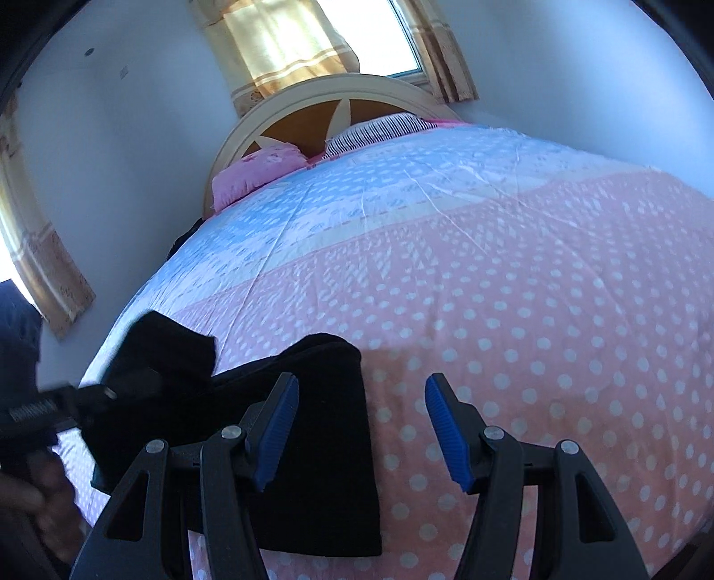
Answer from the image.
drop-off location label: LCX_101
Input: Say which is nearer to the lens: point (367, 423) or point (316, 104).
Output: Point (367, 423).
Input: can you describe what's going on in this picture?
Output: a gripper with two blue-padded fingers is reaching over a bed, where a piece of black fabric lies near the front edge. the bed has a pink and blue sheet with white dots, with pillows up by a curved headboard. there are patterned curtains at the windows, and another gripper and part of a hand show at the left edge.
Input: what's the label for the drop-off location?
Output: LCX_101
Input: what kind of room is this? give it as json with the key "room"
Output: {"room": "bedroom"}
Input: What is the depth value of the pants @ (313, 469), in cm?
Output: About 14.1 cm.
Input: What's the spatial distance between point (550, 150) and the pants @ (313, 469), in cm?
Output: About 79.3 cm.
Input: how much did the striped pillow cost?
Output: can't tell from the photo
